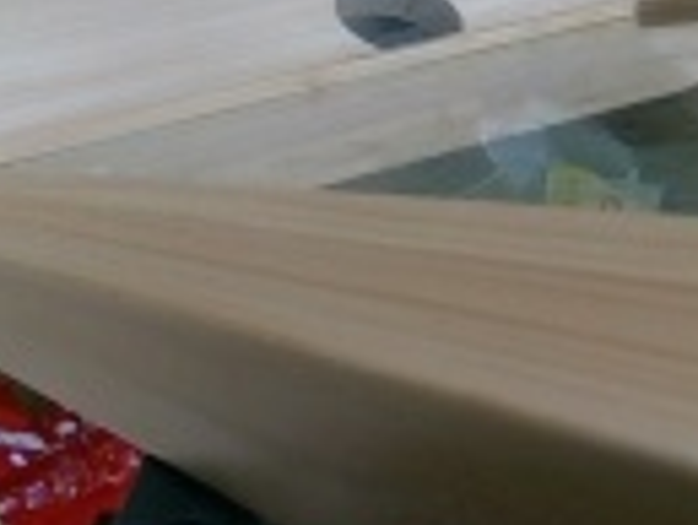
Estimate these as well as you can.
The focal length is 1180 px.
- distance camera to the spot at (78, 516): 19.3cm.
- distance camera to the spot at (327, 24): 43.9cm.
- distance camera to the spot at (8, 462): 21.5cm.
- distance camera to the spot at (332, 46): 43.1cm.
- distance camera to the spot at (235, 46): 42.0cm.
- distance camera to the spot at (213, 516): 8.1cm.
